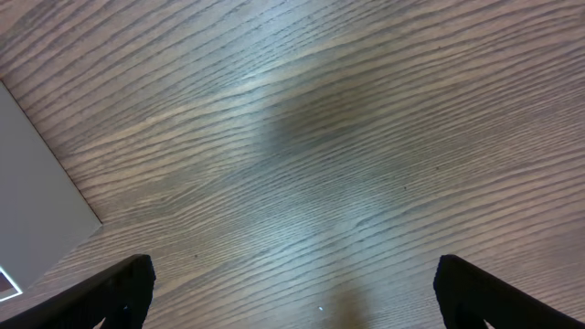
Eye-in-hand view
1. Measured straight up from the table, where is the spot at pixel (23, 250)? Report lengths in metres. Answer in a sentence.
Measured up from the table, the spot at pixel (23, 250) is at 0.076m.
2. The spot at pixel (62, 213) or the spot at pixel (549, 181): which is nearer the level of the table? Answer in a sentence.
Of the spot at pixel (62, 213) and the spot at pixel (549, 181), the spot at pixel (549, 181) is lower.
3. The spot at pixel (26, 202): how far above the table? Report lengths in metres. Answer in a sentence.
Measured up from the table, the spot at pixel (26, 202) is at 0.051m.
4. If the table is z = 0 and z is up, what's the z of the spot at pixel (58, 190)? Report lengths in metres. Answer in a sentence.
Measured up from the table, the spot at pixel (58, 190) is at 0.021m.
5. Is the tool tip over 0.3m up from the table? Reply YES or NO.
NO
